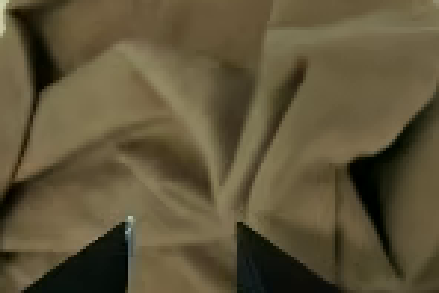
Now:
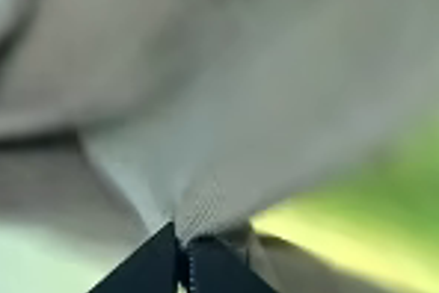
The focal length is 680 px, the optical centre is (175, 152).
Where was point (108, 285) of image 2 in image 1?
on the gripper
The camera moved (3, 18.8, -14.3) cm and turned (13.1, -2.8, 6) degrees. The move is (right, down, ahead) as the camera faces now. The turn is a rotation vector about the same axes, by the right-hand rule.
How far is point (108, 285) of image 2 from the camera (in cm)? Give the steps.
Match in image 1: it moves with the camera, so can't triangulate
Depth by eye ≈ 15.0 cm
